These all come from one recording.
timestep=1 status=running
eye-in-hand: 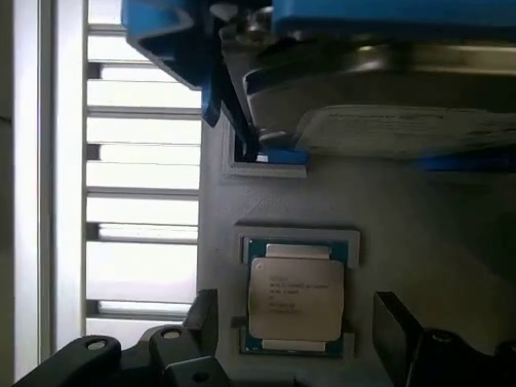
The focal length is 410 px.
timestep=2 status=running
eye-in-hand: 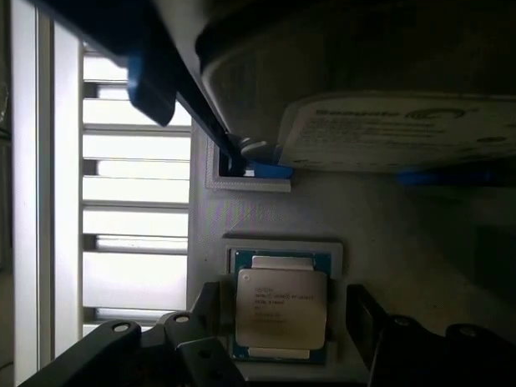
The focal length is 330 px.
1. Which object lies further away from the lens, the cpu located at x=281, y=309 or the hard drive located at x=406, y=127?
the cpu
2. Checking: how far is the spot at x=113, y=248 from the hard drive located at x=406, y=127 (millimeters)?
162 mm
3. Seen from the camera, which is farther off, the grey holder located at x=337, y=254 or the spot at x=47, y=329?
the spot at x=47, y=329
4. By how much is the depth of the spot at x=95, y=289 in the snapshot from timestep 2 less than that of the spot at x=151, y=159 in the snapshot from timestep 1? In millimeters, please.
27 mm
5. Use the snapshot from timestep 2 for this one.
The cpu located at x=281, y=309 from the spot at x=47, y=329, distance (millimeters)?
132 mm
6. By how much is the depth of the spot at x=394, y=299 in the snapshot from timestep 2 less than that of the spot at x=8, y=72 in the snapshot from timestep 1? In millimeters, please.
813 mm
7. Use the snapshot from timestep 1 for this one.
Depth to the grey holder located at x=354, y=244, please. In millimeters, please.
183 mm
